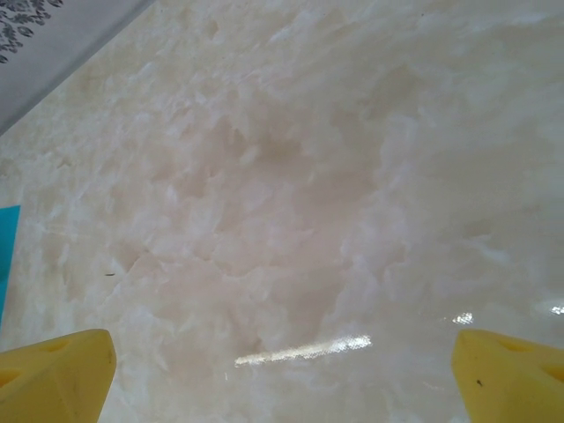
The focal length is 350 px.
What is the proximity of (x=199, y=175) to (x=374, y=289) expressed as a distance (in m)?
0.157

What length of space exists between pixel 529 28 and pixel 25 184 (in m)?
0.491

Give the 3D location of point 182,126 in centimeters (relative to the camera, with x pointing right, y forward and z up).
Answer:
(-8.3, 29.0, 7.4)

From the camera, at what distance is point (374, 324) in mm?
186

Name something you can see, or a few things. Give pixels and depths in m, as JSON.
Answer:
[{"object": "blue sheet", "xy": [6, 256], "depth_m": 0.395}]

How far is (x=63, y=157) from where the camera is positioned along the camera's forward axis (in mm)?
373

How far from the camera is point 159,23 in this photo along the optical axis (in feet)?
1.101

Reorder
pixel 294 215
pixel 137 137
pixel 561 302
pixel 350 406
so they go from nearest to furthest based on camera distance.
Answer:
pixel 561 302 → pixel 350 406 → pixel 294 215 → pixel 137 137

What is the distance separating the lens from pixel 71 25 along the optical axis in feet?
1.260

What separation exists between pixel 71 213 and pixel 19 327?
0.133 metres

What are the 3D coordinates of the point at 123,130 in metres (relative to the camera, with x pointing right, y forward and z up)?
(-0.151, 0.329, 0.081)

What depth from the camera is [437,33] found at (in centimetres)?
19.9

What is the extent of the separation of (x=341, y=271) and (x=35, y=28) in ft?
1.431

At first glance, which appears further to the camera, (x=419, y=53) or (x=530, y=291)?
(x=419, y=53)

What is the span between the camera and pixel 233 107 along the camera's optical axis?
0.265 m

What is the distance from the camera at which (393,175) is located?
0.642 ft

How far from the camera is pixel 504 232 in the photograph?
6.48 inches

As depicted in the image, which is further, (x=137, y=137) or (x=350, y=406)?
(x=137, y=137)
